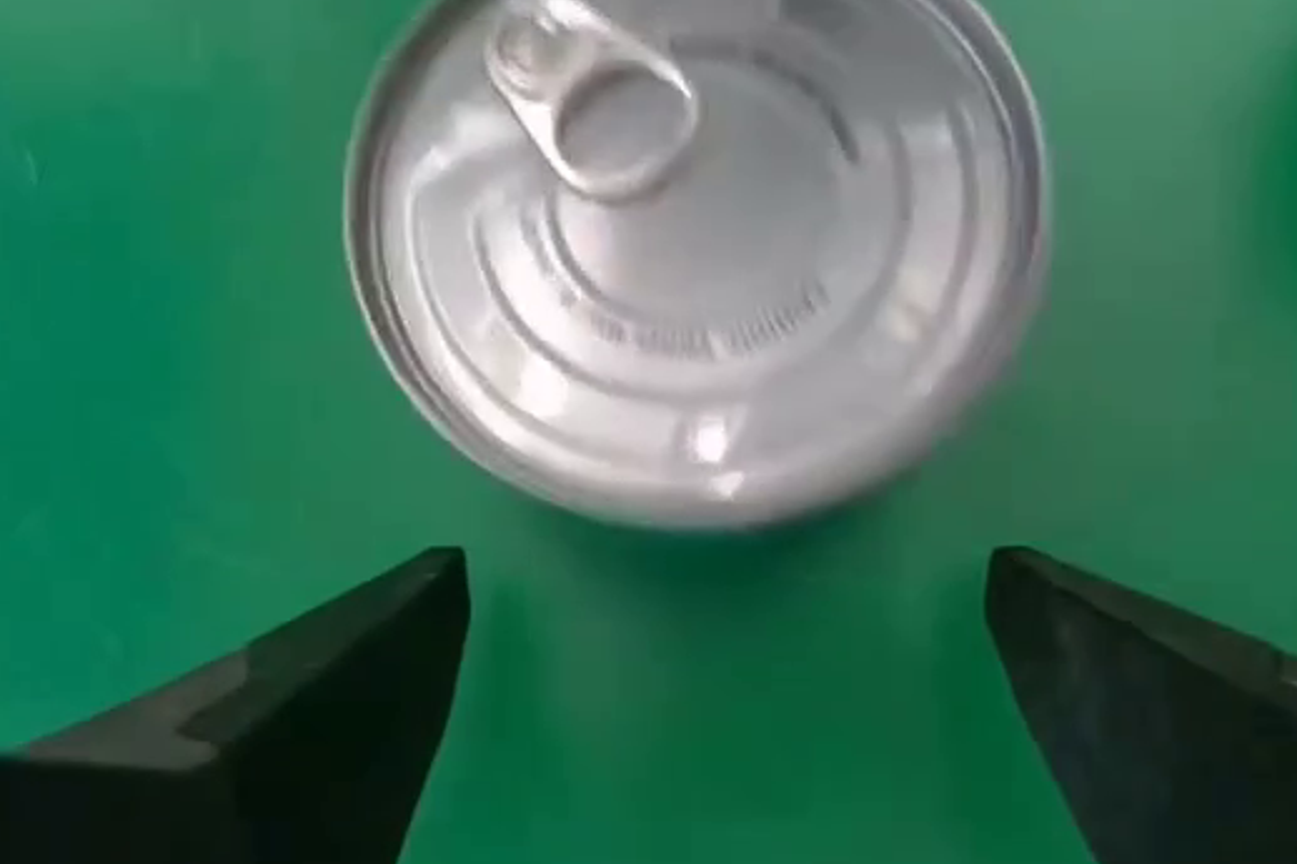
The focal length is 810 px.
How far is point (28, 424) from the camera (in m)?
0.131
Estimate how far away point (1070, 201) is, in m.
0.129
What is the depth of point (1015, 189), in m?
0.087
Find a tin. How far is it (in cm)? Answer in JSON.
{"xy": [697, 244], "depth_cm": 8.9}
